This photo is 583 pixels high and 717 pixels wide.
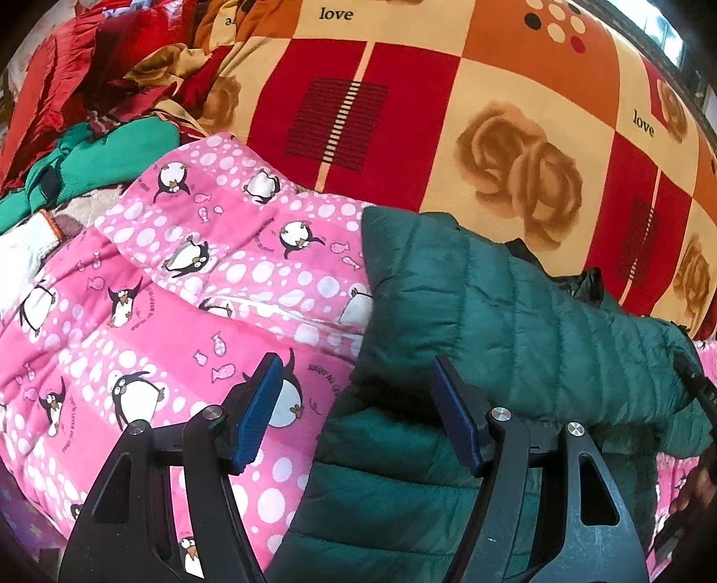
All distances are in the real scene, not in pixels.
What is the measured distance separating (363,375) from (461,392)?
8.7cm

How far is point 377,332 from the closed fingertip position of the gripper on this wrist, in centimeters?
5.1

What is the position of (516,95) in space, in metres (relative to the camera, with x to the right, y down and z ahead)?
(0.217, -0.267, 0.252)

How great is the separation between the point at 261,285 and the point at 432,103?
31.2 cm

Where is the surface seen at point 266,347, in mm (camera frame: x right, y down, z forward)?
(-68, 41, 202)

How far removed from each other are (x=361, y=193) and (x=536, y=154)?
0.249 meters

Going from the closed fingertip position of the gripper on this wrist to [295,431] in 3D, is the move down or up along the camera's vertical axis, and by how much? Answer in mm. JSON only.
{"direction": "down", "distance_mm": 53}

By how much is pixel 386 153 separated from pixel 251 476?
36.5 cm

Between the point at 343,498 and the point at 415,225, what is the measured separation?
0.212m

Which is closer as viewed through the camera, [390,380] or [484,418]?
[484,418]

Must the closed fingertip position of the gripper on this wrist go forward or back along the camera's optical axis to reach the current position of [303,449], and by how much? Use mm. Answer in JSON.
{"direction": "forward", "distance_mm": 20}

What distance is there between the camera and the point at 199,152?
27.4cm

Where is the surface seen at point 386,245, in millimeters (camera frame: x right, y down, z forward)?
(26, -40, 221)

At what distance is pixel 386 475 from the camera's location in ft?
0.433

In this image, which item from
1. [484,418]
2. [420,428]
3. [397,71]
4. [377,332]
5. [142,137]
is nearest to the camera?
[484,418]

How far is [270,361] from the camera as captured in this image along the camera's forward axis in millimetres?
108

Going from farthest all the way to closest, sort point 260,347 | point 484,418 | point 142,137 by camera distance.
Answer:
1. point 142,137
2. point 260,347
3. point 484,418

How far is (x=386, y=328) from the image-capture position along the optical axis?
0.578 feet

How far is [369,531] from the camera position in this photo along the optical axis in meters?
0.110

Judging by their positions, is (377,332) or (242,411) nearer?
(242,411)

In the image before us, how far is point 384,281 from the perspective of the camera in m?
0.204

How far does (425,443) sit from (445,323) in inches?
3.12

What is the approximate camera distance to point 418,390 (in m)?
0.159

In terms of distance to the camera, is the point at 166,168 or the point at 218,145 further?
the point at 218,145

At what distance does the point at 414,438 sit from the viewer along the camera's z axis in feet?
0.481

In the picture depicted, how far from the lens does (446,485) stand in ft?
0.429

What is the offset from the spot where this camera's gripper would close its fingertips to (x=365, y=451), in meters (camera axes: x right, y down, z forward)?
(0.006, 0.055, 0.009)
